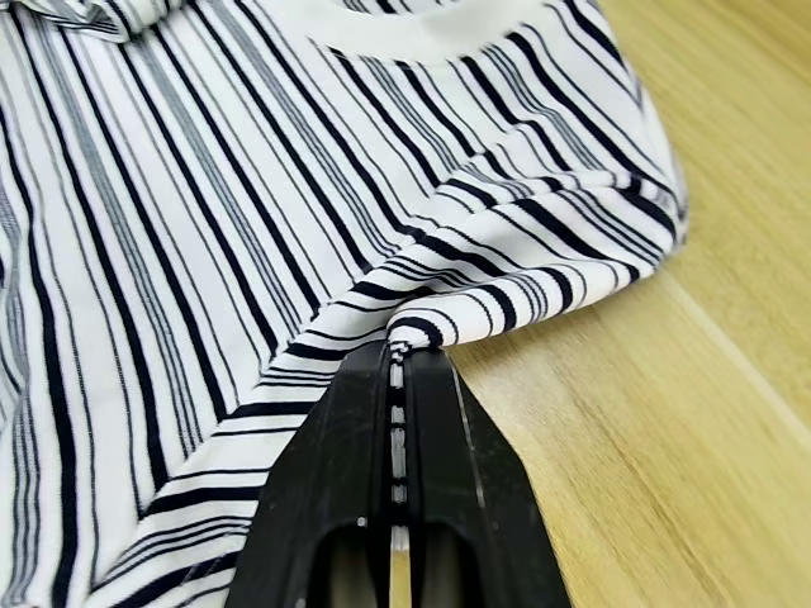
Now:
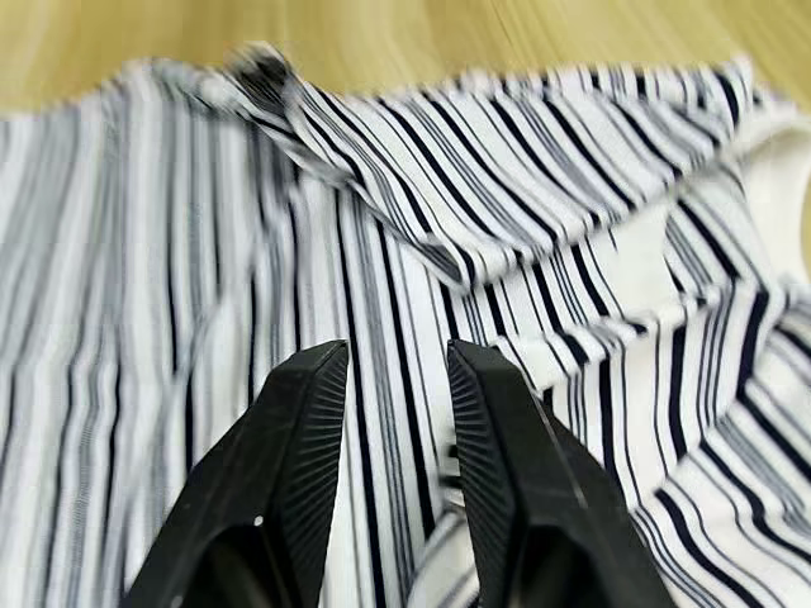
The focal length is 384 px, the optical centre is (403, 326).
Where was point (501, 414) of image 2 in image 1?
on the gripper
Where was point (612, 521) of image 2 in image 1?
on the gripper
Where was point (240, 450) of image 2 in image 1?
on the gripper
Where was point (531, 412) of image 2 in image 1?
on the gripper
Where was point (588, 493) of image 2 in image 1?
on the gripper
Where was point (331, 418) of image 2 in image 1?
on the gripper
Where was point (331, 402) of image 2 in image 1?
on the gripper
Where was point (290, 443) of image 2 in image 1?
on the gripper
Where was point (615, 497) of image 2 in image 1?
on the gripper
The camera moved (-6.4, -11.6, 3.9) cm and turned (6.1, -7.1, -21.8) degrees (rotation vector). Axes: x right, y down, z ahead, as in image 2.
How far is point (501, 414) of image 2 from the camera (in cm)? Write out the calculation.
Match in image 1: it moves with the camera, so can't triangulate
Depth by eye ~ 6.3 cm
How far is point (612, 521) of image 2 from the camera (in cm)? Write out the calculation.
Match in image 1: it moves with the camera, so can't triangulate
Depth by eye ~ 5.3 cm
